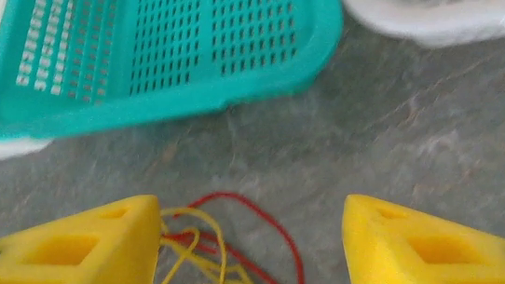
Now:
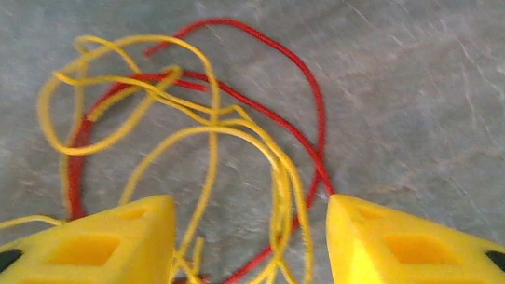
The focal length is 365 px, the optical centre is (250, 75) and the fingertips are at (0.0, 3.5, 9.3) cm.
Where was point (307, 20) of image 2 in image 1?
[292, 202]
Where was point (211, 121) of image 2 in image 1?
[219, 280]
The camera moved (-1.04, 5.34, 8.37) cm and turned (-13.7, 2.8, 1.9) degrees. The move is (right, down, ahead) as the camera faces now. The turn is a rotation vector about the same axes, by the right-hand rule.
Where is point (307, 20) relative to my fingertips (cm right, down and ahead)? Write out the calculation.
Match in image 1: (292, 202)
Lens distortion: small
Without the rotation = (292, 202) rotated by (13.7, -2.8, -1.9) degrees = (275, 109)
Shift in y = 109 − 20 = 89 px
Pixels from centre = 109 − 75 = 34 px
Depth = (focal length × move down − pixels from centre × move ahead) / shift = (365 × 5.34 − 34 × 8.37) / 89 = (1949.1 − 284.58) / 89 = 1664.52 / 89 = 18.7 cm
Right of the camera = (x − centre x) × depth / focal length = (307 − 250) × 18.7 / 365 = 2.9 cm
Down from the camera = (y − centre y) × depth / focal length = (20 − 75) × 18.7 / 365 = -2.8 cm
Offset = (right, down, depth) − fingertips = (2.9, -2.8, 18.7) − (0.0, 3.5, 9.3) = (2.9, -6.3, 9.4) cm
Would the fingertips close on that exact spot? no
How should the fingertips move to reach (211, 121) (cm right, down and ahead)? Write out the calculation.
Match in image 1: (219, 280)
Lens distortion: small
Without the rotation = (219, 280) rotated by (13.7, -2.8, -1.9) degrees = (210, 179)
Shift in y = 179 − 121 = 58 px
Pixels from centre = 179 − 75 = 104 px
Depth = (focal length × move down − pixels from centre × move ahead) / shift = (365 × 5.34 − 104 × 8.37) / 58 = (1949.1 − 870.48) / 58 = 1078.62 / 58 = 18.6 cm
Right of the camera = (x − centre x) × depth / focal length = (211 − 250) × 18.6 / 365 = -2.0 cm
Down from the camera = (y − centre y) × depth / focal length = (121 − 75) × 18.6 / 365 = 2.3 cm
Offset = (right, down, depth) − fingertips = (-2.0, 2.3, 18.6) − (0.0, 3.5, 9.3) = (-2.0, -1.2, 9.3) cm
Would the fingertips close on that exact spot? no
